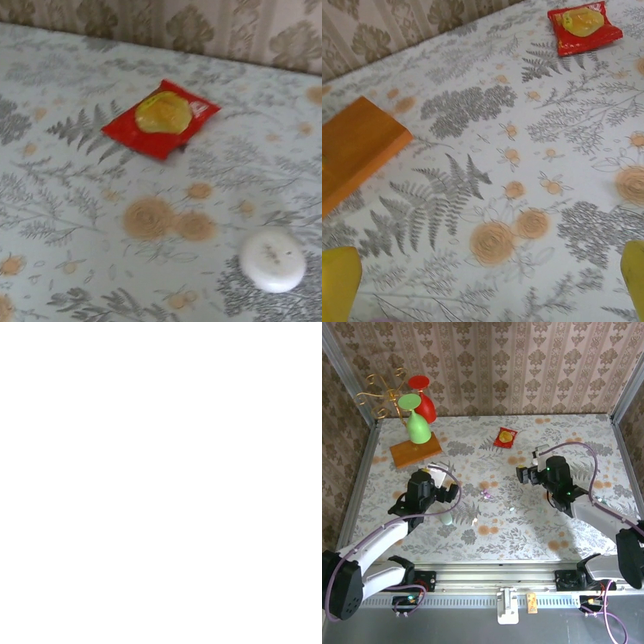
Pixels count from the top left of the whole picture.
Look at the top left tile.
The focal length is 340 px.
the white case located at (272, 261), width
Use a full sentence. The physical width of the white case located at (272, 261) comes out to 49 millimetres.
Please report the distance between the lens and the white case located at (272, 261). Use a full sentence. The estimated depth of the white case located at (272, 261) from the camera is 248 millimetres.
